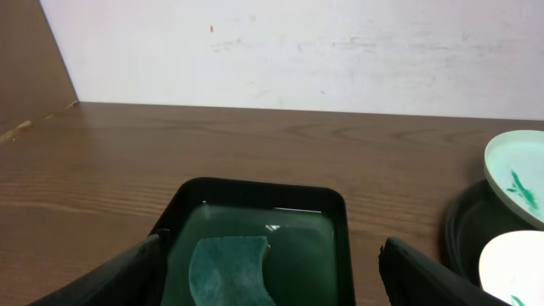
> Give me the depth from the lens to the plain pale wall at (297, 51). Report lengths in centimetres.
I'd say 54.8 centimetres.
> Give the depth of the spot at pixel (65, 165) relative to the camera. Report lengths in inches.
Its depth is about 17.0 inches.
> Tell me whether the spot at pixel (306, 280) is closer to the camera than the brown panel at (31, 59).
Yes.
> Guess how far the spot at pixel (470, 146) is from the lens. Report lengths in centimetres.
Roughly 47.9 centimetres from the viewpoint.
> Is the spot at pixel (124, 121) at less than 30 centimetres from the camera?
No.
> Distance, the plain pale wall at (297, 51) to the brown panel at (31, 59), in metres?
They're about 0.532 metres apart.
